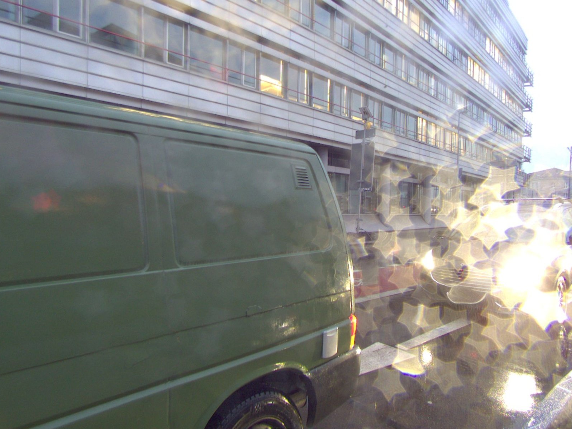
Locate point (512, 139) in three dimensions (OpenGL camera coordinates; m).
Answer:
(24.84, 7.89, -39.03)

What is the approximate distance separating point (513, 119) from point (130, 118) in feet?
154

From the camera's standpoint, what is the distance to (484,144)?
1281 inches

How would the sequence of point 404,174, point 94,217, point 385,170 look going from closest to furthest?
point 94,217 → point 385,170 → point 404,174

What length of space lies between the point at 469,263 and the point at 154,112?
480 centimetres

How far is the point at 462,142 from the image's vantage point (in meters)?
28.4

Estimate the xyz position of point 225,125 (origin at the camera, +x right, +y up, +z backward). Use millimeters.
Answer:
(-291, 410, -1693)

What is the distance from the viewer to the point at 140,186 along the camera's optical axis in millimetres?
1251

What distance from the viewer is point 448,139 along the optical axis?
27.6 meters

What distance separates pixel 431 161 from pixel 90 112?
2573 centimetres

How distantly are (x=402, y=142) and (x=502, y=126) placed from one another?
22.4m

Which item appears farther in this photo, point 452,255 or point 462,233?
point 462,233

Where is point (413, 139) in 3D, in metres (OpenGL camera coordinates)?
(7.95, 4.50, -22.24)

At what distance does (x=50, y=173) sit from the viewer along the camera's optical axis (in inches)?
47.8

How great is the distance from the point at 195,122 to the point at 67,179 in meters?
0.58

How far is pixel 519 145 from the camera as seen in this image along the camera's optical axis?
1610 inches

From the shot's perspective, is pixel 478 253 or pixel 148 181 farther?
pixel 478 253

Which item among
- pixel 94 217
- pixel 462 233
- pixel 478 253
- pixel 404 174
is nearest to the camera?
pixel 94 217

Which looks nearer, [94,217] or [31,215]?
[31,215]

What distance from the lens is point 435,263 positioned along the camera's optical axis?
5507 millimetres

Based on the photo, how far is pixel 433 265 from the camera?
5581 mm

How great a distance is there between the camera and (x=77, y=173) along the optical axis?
126 centimetres

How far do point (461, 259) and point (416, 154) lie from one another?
62.3ft
